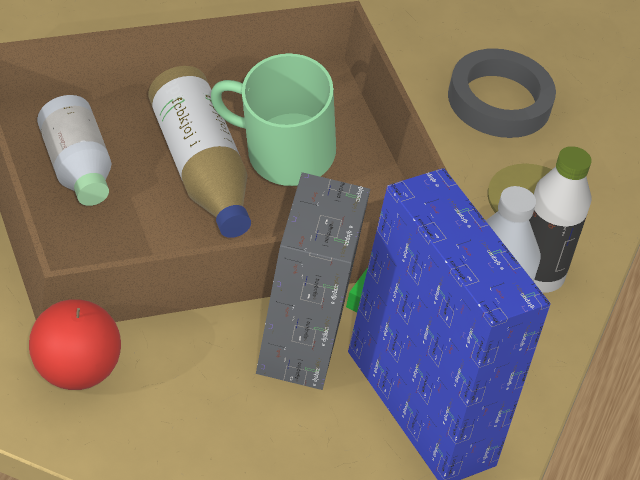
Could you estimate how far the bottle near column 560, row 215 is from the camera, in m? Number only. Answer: 1.96
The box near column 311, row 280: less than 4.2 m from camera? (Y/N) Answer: Y
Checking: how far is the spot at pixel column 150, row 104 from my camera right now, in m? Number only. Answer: 2.13
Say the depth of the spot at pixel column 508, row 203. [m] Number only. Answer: 1.80
